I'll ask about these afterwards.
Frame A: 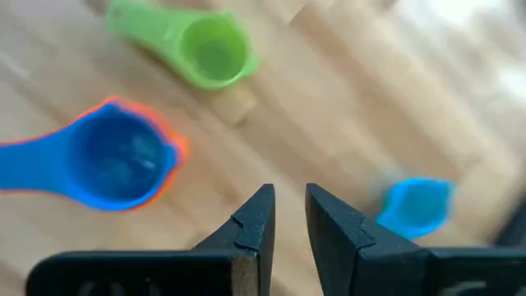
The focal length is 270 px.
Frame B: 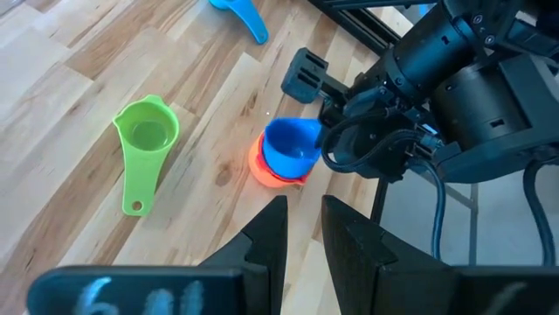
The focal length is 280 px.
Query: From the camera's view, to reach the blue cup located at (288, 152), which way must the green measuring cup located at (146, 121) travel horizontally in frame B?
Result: right
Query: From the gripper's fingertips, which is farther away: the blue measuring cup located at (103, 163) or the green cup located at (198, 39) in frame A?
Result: green cup
